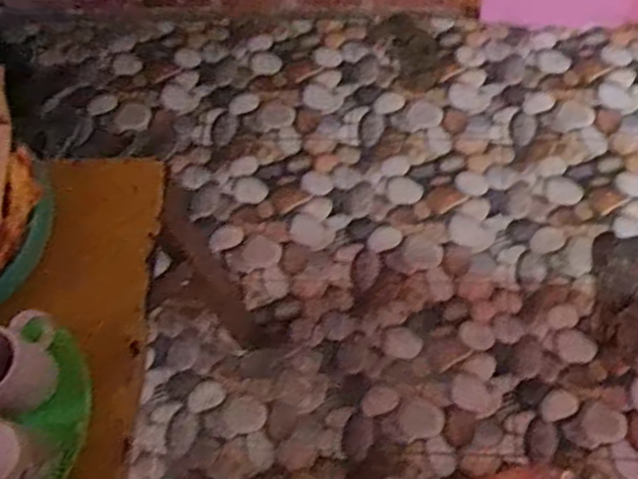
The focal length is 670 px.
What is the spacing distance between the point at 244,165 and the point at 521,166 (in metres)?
0.744

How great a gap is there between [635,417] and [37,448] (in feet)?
4.031

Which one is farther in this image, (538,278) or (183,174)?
(183,174)

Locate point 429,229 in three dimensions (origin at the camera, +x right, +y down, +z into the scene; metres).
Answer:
(0.284, -0.025, 1.695)

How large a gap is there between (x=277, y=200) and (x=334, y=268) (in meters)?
0.255

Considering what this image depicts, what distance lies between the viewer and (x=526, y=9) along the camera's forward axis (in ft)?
6.185

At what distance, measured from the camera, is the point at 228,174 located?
72.82 inches

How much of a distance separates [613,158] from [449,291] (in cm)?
58.3

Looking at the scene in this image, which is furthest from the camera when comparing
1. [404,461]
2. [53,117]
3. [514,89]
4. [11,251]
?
[53,117]

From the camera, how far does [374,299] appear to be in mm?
1655

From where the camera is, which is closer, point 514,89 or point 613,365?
point 613,365

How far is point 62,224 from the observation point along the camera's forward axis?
0.931m

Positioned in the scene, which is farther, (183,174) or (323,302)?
(183,174)

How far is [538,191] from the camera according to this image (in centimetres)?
166.9

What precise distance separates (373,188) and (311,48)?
21.04 inches

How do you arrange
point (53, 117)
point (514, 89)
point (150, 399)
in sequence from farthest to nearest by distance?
point (53, 117), point (514, 89), point (150, 399)

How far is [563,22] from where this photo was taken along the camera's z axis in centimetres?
191.8

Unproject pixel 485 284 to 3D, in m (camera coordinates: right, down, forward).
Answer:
(0.412, 0.110, 1.613)

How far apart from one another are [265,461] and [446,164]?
87.9 centimetres

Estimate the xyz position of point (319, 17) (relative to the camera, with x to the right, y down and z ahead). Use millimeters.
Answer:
(4, -660, 2014)

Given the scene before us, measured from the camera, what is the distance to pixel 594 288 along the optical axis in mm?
1567

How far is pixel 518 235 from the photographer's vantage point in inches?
65.11

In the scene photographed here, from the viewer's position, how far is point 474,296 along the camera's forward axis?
5.262 feet
